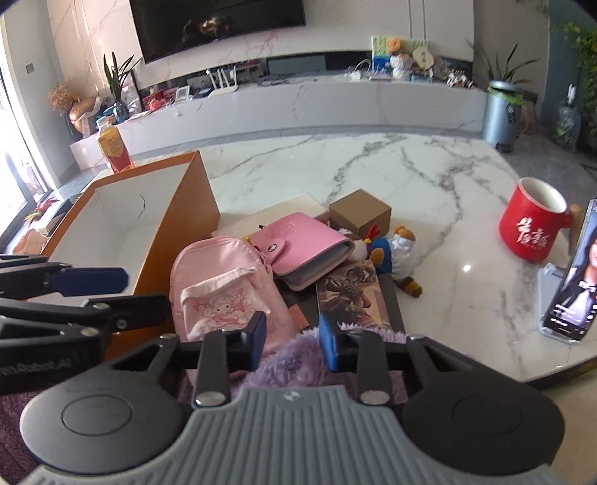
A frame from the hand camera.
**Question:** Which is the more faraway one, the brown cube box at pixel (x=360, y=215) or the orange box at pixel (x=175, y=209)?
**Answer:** the brown cube box

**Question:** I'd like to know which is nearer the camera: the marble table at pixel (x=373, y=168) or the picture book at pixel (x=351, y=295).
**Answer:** the picture book

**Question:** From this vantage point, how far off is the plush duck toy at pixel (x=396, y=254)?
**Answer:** 29.5 centimeters

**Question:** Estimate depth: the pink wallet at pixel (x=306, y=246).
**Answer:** 27.6 centimeters

